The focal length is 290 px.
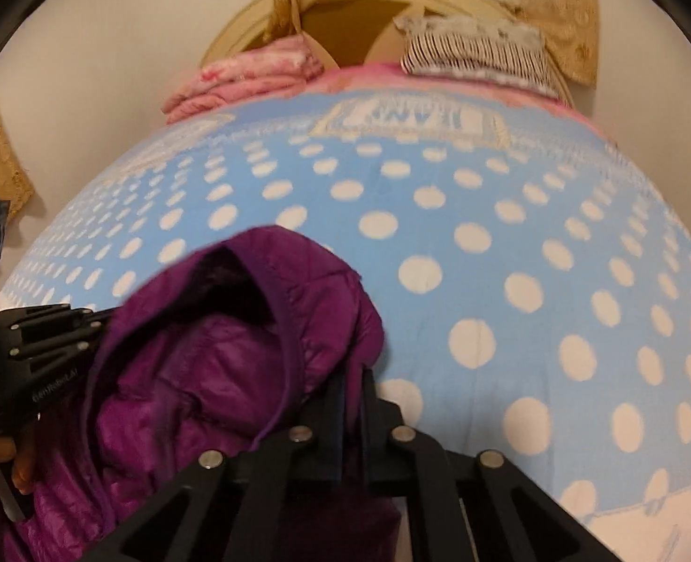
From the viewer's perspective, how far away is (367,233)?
213 mm

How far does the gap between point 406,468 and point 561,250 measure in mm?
208

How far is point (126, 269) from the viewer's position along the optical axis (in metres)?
0.234

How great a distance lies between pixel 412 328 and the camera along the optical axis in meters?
0.156

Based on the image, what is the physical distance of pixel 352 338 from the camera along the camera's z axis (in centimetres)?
11.6

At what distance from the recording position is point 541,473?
0.091 meters

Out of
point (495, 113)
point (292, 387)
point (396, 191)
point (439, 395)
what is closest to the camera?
point (292, 387)

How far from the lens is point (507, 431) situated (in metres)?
0.109

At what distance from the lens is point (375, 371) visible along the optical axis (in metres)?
0.142

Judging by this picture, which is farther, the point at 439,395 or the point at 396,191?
the point at 396,191

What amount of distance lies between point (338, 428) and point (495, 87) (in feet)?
3.145

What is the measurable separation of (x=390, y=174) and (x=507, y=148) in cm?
18.3

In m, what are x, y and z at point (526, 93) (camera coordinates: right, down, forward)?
(0.548, -0.595, 0.620)

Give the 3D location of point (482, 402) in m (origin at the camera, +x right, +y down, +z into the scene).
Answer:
(0.068, 0.059, 0.122)

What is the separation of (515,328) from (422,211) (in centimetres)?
12.1

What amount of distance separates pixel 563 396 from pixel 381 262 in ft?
0.466

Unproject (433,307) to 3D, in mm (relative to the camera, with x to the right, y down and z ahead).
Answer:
(51, 15, 164)

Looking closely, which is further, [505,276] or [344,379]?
[505,276]

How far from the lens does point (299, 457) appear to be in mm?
66

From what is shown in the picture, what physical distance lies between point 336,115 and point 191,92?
2.366ft

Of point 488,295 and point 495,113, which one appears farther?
point 495,113

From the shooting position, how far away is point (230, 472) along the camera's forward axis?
61 millimetres

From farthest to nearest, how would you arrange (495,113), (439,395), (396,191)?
(495,113) → (396,191) → (439,395)
